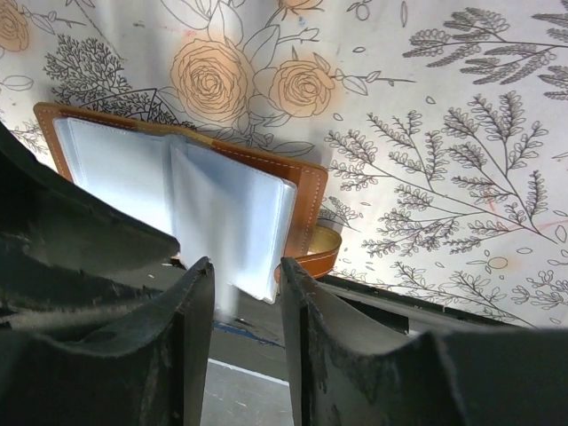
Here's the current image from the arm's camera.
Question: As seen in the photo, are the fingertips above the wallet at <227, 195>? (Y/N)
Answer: N

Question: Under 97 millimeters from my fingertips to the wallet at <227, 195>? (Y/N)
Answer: Y

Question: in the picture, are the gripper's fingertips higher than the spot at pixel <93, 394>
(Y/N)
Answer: Y

